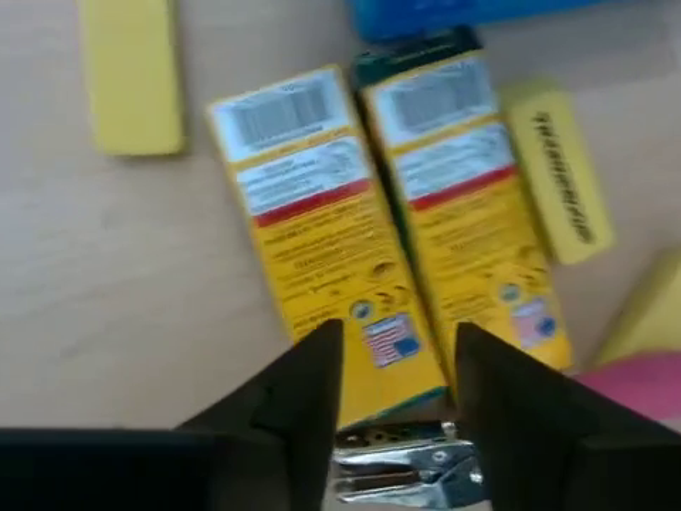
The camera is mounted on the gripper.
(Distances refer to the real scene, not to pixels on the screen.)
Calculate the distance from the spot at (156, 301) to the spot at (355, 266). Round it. about 0.06 m
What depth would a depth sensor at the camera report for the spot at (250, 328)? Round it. about 0.14 m
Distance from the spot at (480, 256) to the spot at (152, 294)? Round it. about 0.09 m
